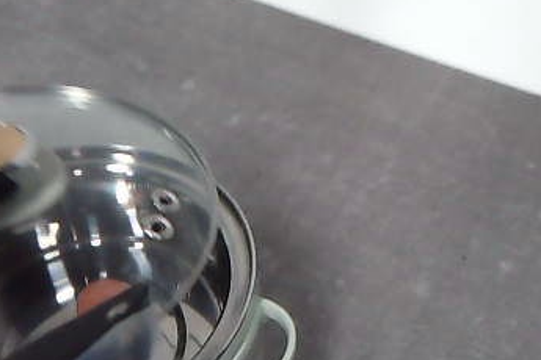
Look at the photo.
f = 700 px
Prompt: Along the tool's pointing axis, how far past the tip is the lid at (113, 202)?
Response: ~36 centimeters

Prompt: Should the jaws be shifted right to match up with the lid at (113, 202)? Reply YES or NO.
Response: NO

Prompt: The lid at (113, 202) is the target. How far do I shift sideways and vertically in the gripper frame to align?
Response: left by 17 centimeters and down by 14 centimeters

